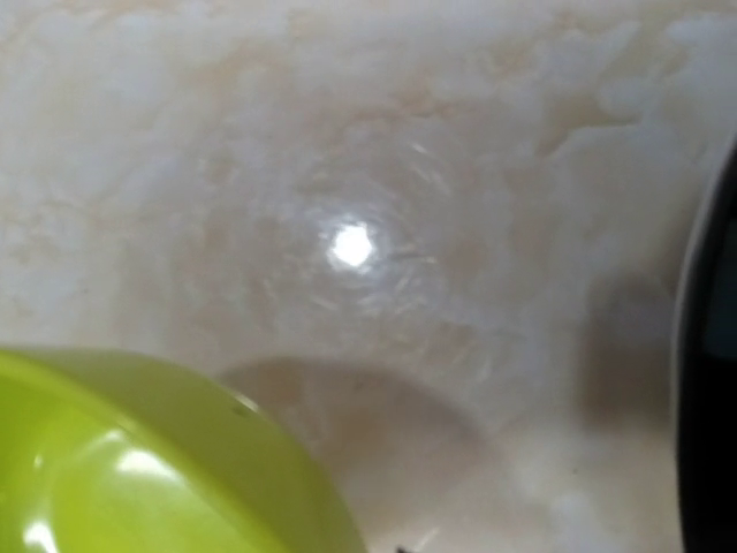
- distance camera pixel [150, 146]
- about 6.7 inches
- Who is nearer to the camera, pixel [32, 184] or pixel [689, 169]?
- pixel [689, 169]
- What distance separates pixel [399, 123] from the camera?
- about 6.1 inches
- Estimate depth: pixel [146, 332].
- about 6.6 inches
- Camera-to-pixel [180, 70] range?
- about 6.7 inches
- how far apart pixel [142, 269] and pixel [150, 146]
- about 1.5 inches
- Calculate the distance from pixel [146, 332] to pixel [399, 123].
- about 3.7 inches
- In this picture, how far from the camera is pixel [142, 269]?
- about 6.7 inches
